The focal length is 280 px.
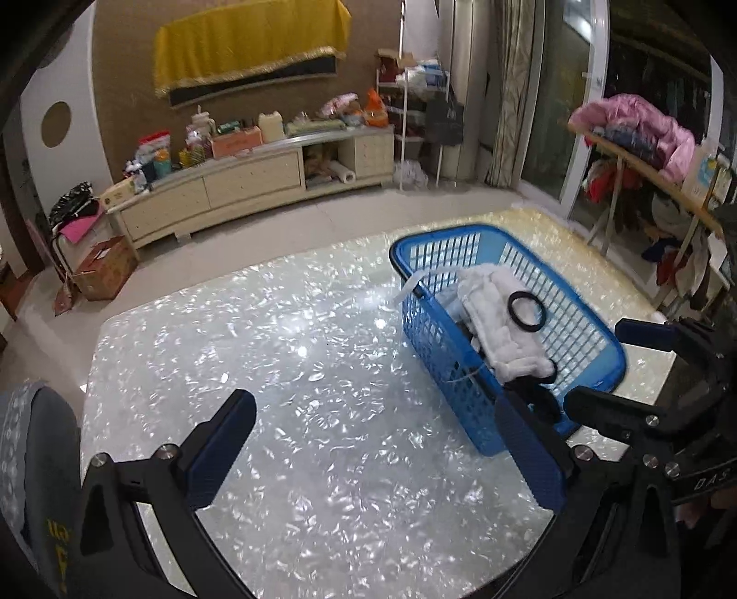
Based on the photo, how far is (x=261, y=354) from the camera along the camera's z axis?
0.361m

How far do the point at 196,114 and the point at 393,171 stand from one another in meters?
1.319

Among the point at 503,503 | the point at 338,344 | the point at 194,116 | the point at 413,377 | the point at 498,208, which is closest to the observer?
the point at 503,503

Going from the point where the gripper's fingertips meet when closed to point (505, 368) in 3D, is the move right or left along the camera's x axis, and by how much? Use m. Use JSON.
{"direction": "right", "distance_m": 0.113}

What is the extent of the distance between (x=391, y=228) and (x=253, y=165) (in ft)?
2.703

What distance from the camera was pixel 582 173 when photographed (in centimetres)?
132.5

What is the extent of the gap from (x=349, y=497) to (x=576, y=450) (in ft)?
0.819

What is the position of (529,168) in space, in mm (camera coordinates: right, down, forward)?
(1222, -1095, 1765)

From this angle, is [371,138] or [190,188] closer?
[190,188]

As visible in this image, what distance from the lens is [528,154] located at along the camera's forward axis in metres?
1.708

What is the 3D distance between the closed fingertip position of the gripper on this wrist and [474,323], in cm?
16.4

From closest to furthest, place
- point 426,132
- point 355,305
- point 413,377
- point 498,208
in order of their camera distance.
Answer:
point 413,377, point 355,305, point 426,132, point 498,208

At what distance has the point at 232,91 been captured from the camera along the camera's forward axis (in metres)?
1.125

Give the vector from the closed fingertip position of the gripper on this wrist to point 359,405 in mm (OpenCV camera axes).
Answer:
(-15, 78, 185)

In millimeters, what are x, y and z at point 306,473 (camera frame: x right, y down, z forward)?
(-71, 175, 257)

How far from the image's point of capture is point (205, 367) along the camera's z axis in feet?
1.115

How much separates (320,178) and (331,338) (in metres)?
1.509

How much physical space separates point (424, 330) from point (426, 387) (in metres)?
0.079

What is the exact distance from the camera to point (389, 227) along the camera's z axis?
1405 millimetres

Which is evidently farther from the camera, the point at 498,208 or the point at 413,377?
the point at 498,208

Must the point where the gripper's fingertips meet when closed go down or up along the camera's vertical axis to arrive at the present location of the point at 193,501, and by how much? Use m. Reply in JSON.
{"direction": "down", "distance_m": 0.022}

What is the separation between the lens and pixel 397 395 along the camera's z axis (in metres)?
0.326

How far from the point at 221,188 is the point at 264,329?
1.283 meters

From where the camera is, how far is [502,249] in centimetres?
34.7

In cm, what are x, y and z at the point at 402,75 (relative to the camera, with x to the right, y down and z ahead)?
(17.3, -135.1, 121.6)

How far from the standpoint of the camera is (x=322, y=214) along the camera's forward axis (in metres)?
1.492
